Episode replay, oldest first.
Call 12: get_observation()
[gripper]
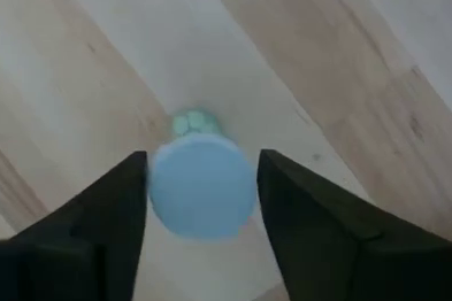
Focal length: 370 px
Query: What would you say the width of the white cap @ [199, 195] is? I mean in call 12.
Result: about 0.027 meters
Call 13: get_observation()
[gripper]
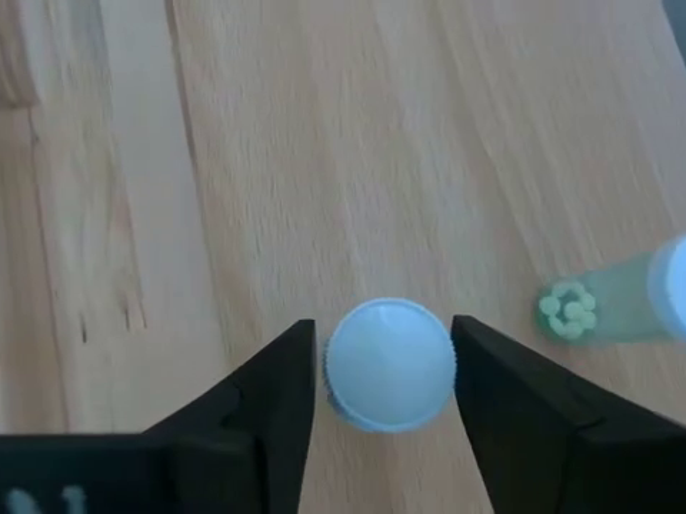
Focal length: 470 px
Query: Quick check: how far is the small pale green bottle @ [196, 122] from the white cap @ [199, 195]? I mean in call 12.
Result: about 0.057 meters
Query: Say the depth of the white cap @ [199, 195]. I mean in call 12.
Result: about 0.096 meters
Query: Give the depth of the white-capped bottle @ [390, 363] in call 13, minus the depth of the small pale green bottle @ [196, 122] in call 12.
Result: -0.061 meters
